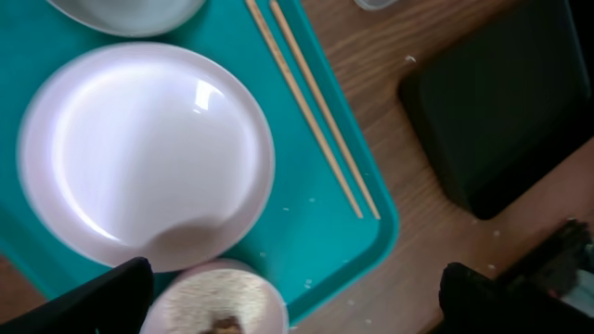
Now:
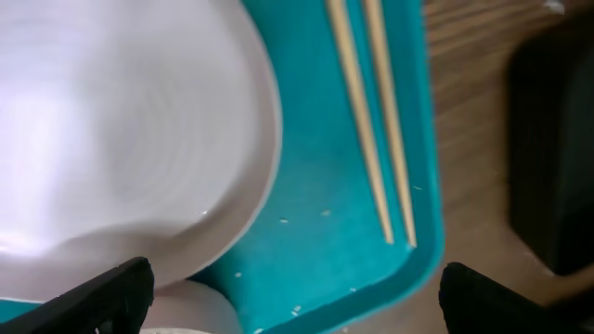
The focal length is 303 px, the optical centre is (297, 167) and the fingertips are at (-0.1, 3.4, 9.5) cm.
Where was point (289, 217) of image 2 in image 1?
[289, 206]
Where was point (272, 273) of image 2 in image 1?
[285, 251]
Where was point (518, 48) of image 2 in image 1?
[399, 83]
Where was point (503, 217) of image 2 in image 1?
[439, 192]
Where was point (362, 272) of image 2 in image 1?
[348, 246]
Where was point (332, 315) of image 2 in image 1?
[335, 283]
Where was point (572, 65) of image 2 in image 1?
[421, 85]
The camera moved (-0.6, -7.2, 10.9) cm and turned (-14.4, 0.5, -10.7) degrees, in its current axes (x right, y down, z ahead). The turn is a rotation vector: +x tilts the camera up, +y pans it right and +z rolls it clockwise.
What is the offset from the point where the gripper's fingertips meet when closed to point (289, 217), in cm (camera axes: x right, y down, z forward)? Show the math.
Same point in image 1: (289, 206)
Lens distortion: small
With the camera's turn undone = (289, 206) rotated by (14.4, -0.5, 10.7) degrees = (286, 127)
Parallax in y = 127 - 217 = -90 px
Pixels from centre = 127 - 167 = -40 px
Depth = (focal length * move down - pixels from centre * move ahead) / parallax = (303 * (-7.2) - (-40) * 10.9) / (-90) = (-2181.6 - (-436)) / (-90) = -1745.6 / (-90) = 19.4 cm
Right of the camera = (x - centre x) * depth / focal length = (289 - 297) * 19.4 / 303 = -0.5 cm
Down from the camera = (y - centre y) * depth / focal length = (217 - 167) * 19.4 / 303 = 3.2 cm
Offset = (right, down, depth) - fingertips = (-0.5, 3.2, 19.4) - (-0.1, 3.4, 9.5) = (-0.4, -0.2, 9.9) cm
Is that point where the fingertips would close? no
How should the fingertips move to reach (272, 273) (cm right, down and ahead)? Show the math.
Same point in image 1: (285, 251)
Lens distortion: small
With the camera's turn undone = (285, 251) rotated by (14.4, -0.5, 10.7) degrees = (275, 169)
Parallax in y = 169 - 273 = -104 px
Pixels from centre = 169 - 167 = 2 px
Depth = (focal length * move down - pixels from centre * move ahead) / parallax = (303 * (-7.2) - 2 * 10.9) / (-104) = (-2181.6 - 21.8) / (-104) = -2203.4 / (-104) = 21.2 cm
Right of the camera = (x - centre x) * depth / focal length = (272 - 297) * 21.2 / 303 = -1.7 cm
Down from the camera = (y - centre y) * depth / focal length = (273 - 167) * 21.2 / 303 = 7.4 cm
Offset = (right, down, depth) - fingertips = (-1.7, 7.4, 21.2) - (-0.1, 3.4, 9.5) = (-1.6, 4.0, 11.7) cm
Is that point where the fingertips would close? no
